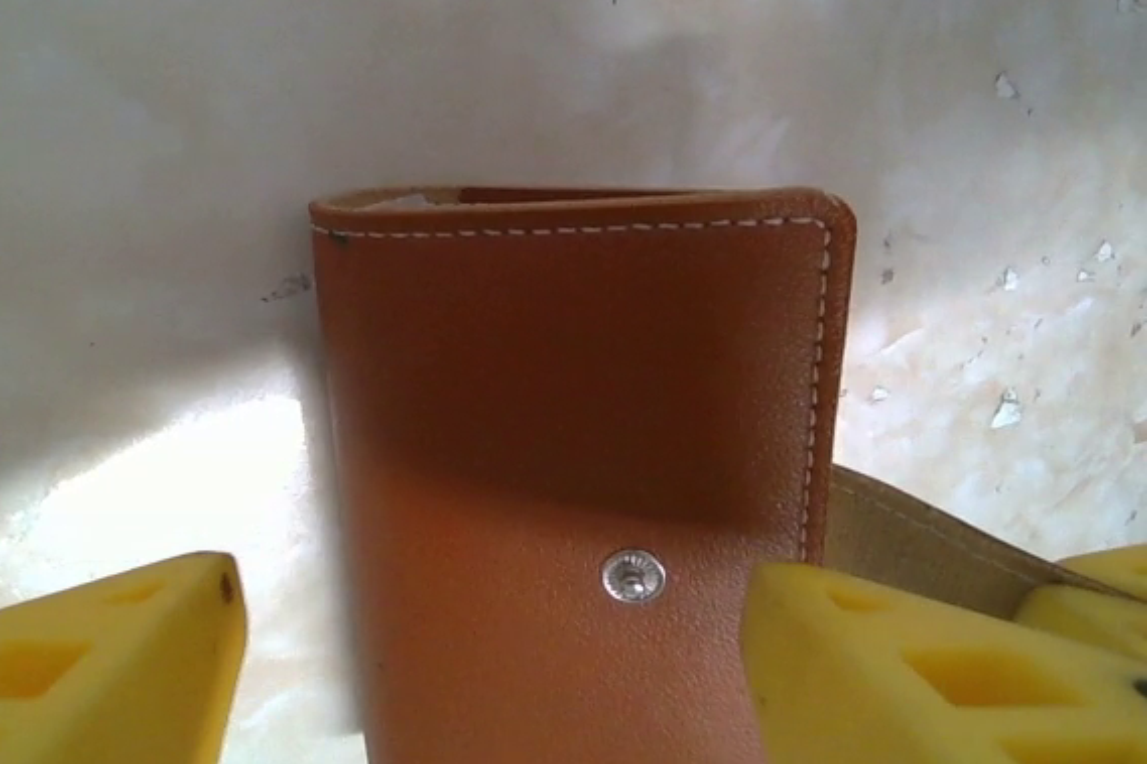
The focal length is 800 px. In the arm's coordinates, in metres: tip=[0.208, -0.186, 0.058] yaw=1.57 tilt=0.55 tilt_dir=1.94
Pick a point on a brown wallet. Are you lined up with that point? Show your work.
Brown wallet: pixel (585, 379)
Going straight down, the gripper lands at: (418, 514)
Offset right in the picture: about 0.017 m
Offset up in the picture: about 0.022 m
Picture right, in the arm's axes = (cos(yaw), sin(yaw)) = (cos(1.57), sin(1.57)) = (0.001, 1.000)
Picture up, in the arm's axes = (-sin(yaw), cos(yaw)) = (-1.000, 0.001)
Move = offset right * picture right + offset up * picture up = 0.017 * (0.001, 1.000) + 0.022 * (-1.000, 0.001) = (-0.022, 0.017) m
Target = tip + move = (0.208, -0.186) + (-0.022, 0.017) = (0.186, -0.169) m
Distance to move = sqrt((-0.022)^2 + 0.017^2) = 0.028 m
Lined up (within 0.02 m)? 0.028 >= 0.02, so no
